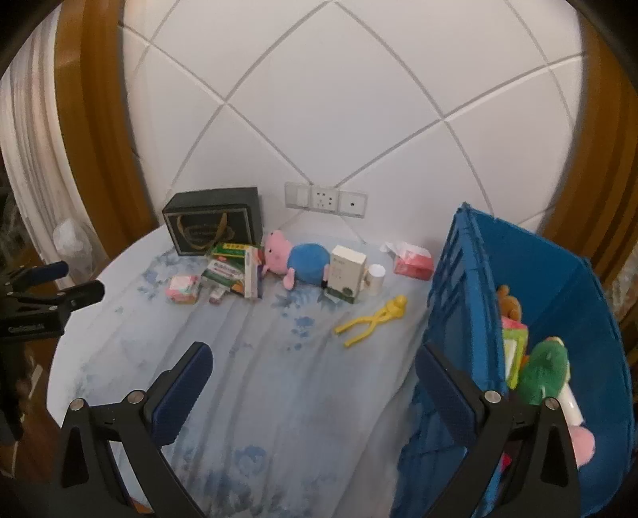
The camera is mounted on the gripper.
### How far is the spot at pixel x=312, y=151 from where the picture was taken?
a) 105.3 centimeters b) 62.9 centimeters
b

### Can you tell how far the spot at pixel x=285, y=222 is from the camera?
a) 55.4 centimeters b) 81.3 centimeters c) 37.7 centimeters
b

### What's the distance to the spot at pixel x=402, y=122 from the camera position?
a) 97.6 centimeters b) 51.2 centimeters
b

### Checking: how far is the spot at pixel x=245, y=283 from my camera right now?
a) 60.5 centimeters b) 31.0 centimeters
a

